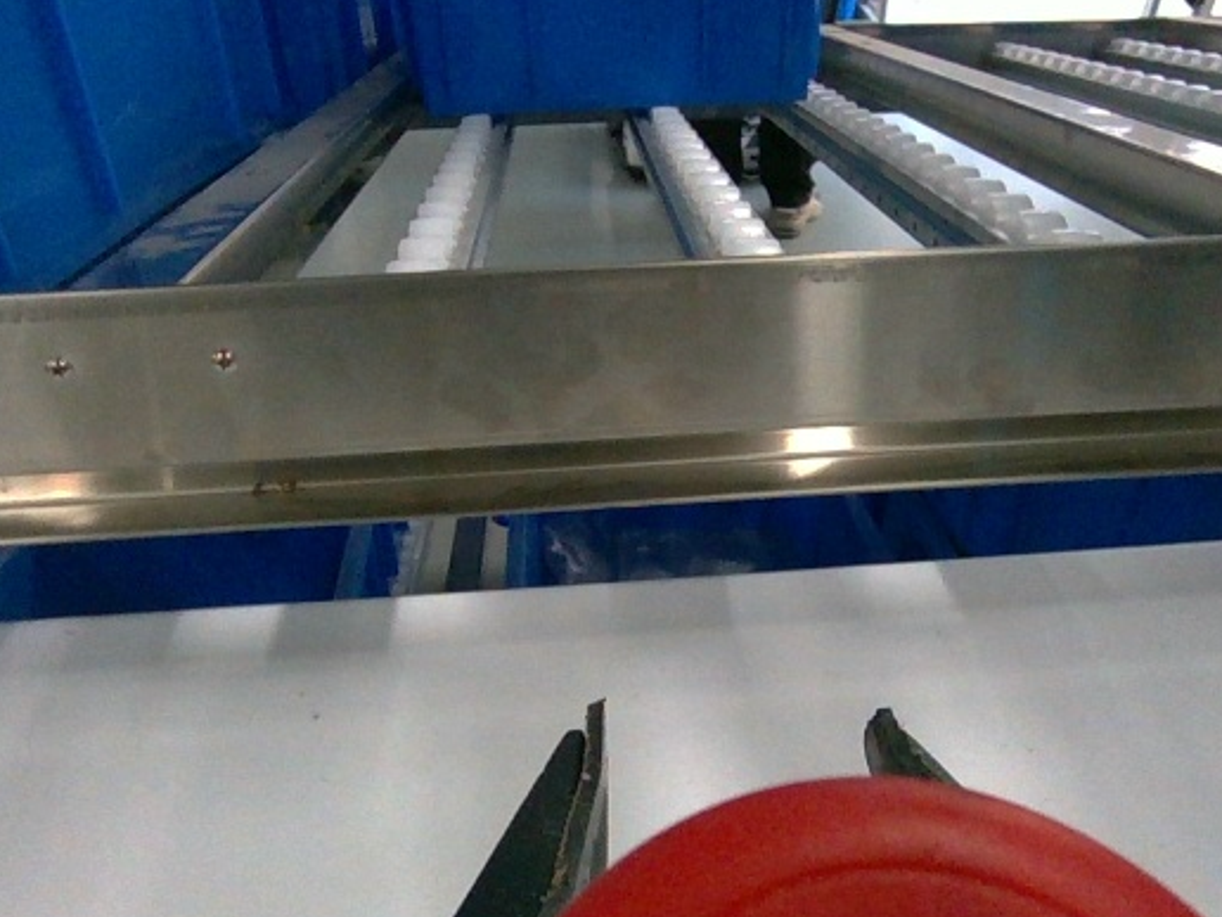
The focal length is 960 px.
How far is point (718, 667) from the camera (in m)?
0.43
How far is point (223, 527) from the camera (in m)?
0.38
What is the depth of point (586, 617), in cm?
45.1
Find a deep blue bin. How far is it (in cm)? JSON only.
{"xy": [503, 39], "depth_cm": 74.0}
